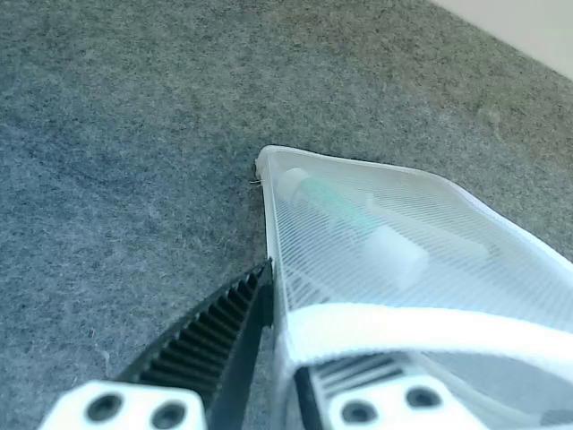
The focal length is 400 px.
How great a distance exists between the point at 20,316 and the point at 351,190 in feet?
0.677

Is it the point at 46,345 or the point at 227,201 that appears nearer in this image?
the point at 46,345

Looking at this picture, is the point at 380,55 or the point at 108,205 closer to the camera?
the point at 108,205

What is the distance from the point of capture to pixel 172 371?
0.283ft

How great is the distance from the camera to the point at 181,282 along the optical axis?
0.244m

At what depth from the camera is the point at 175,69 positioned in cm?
29.9

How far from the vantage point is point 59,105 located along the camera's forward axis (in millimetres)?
263

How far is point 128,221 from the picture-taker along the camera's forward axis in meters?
0.249

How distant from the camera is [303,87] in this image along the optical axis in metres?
0.330

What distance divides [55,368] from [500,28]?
446mm

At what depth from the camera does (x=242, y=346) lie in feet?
0.334

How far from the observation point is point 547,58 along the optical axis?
0.394 metres

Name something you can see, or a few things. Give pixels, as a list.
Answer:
- green-tinted pen (333, 200)
- small white block (394, 255)

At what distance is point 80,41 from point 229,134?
0.122m

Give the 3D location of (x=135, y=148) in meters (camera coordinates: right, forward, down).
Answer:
(-0.100, 0.267, -0.042)

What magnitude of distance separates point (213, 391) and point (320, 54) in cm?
32.3

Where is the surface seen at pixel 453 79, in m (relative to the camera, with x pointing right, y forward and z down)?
(0.158, 0.387, -0.126)

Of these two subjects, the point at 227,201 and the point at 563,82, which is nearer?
the point at 227,201
